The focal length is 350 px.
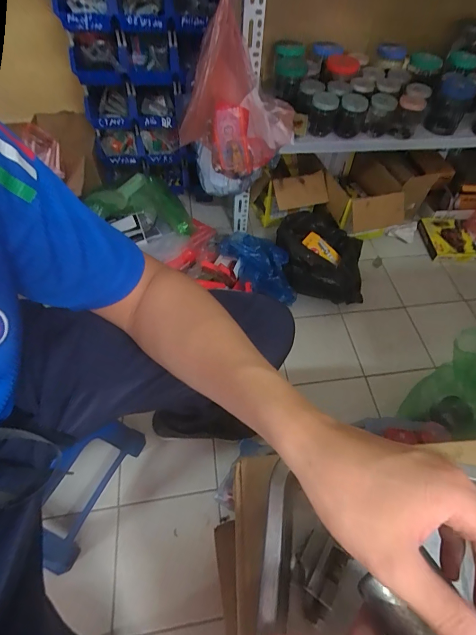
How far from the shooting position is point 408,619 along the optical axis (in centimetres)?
19.8

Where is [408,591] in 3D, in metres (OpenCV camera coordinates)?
(0.085, 0.135, 0.177)

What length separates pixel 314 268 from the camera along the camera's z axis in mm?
935

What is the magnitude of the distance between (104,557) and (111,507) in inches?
3.16

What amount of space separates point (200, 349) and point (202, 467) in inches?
21.93

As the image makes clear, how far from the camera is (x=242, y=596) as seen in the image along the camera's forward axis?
28.6 centimetres

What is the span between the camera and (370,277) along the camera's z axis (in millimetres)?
1064

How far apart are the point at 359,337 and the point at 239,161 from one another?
55.7cm

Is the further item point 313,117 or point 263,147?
point 313,117

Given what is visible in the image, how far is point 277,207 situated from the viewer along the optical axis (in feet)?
3.45

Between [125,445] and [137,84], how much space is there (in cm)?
90.7

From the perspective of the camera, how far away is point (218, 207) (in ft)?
3.96

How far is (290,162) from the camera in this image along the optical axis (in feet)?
3.80

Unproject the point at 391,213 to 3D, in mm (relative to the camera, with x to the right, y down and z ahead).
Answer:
(448, -304, 994)

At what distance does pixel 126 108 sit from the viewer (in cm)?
97.3

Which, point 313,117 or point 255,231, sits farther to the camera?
point 255,231

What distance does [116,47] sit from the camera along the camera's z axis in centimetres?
84.4

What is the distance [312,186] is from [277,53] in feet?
1.22

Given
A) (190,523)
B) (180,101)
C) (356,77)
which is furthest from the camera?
(180,101)

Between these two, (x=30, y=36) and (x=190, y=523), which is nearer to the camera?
(x=190, y=523)

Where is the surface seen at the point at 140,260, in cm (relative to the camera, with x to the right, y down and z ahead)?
(-8.9, -5.4, 32.4)

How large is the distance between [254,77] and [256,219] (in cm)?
46.4

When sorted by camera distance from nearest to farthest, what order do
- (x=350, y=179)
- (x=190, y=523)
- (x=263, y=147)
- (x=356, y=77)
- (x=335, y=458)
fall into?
(x=335, y=458)
(x=190, y=523)
(x=263, y=147)
(x=356, y=77)
(x=350, y=179)
